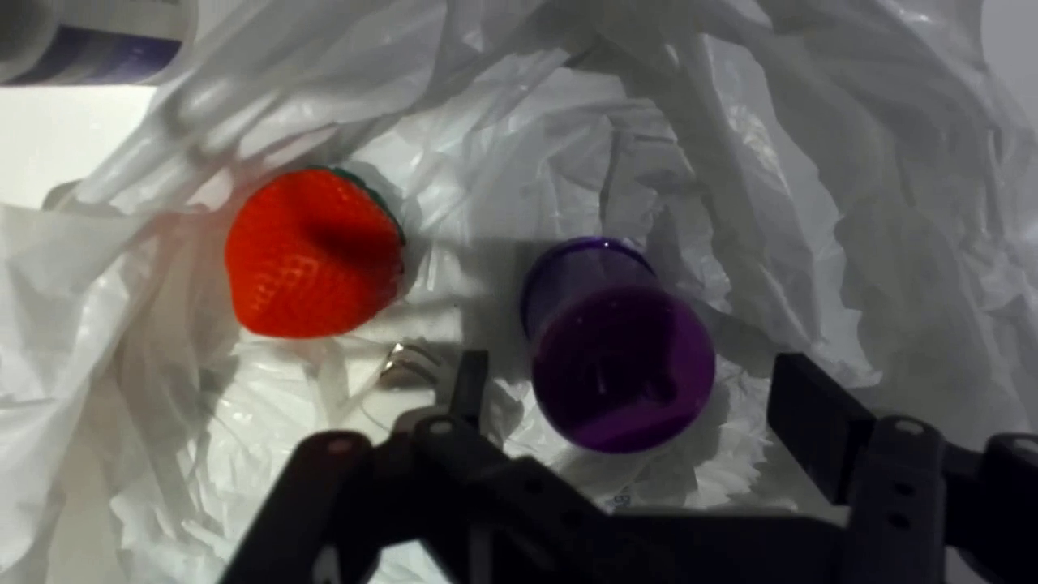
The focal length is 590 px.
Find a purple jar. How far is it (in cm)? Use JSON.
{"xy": [624, 372], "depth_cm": 13.8}
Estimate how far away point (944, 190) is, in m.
0.18
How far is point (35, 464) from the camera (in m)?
0.13
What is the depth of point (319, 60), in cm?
12.9
